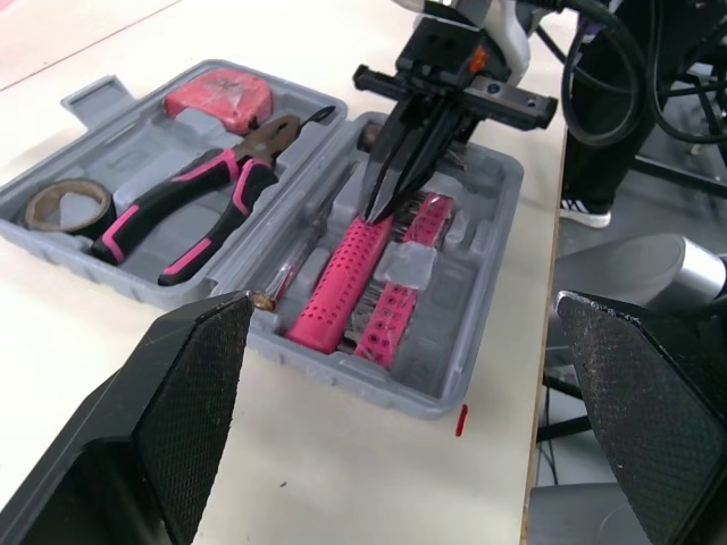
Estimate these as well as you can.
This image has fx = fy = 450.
what's the real distance point column 175, row 518 to point column 175, row 17
[meters]
Answer: 0.463 m.
nearer the camera? point column 575, row 258 or point column 175, row 518
Answer: Point column 175, row 518.
Camera-to-point column 616, row 380 range (meters)?
Answer: 0.080 m.
how far apart point column 616, row 380 and point column 575, row 258
[meters]
Answer: 0.400 m.
